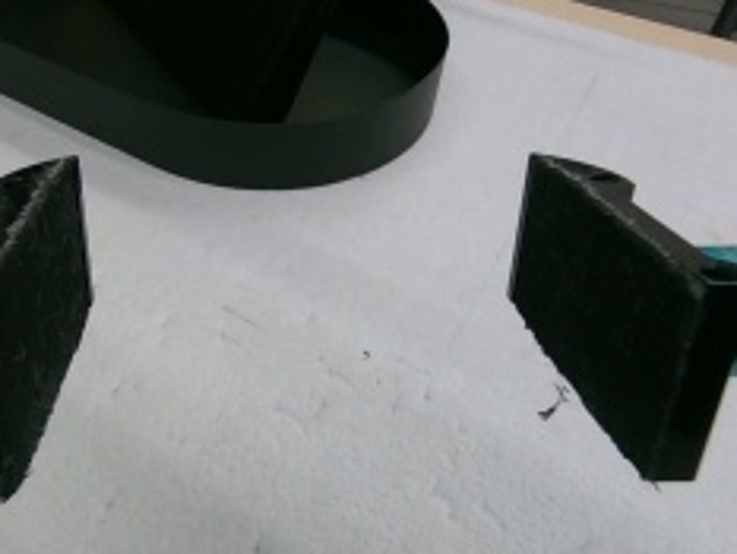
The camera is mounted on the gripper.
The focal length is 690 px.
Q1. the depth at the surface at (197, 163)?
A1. Somewhere near 24.5 cm.

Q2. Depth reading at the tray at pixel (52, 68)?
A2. The camera is 24.5 cm from the tray at pixel (52, 68).

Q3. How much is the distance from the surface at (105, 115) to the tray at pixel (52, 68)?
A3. Approximately 2.9 cm.

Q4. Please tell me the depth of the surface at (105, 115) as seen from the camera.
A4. It's about 24.8 cm away.

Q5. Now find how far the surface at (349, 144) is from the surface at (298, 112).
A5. Roughly 5.2 cm in a straight line.

